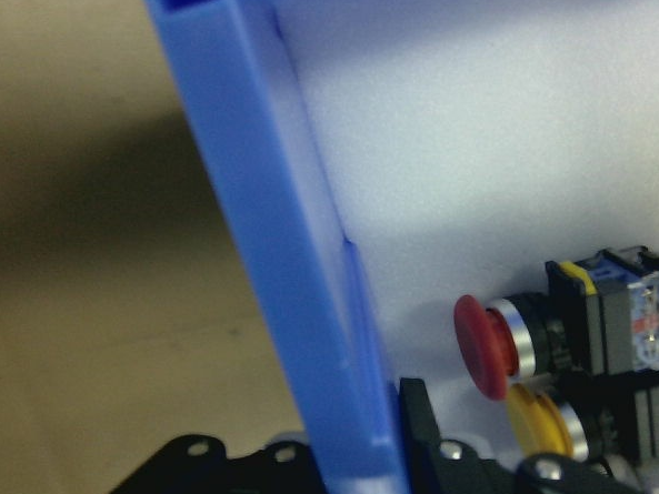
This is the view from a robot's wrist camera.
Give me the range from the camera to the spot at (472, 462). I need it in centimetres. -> 11.2 centimetres
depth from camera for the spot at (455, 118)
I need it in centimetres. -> 19.7 centimetres
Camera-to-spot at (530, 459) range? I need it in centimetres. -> 10.6 centimetres
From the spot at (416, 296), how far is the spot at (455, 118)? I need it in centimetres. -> 7.4 centimetres
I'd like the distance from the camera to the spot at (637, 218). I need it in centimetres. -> 20.5 centimetres
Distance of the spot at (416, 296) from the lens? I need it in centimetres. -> 21.6 centimetres
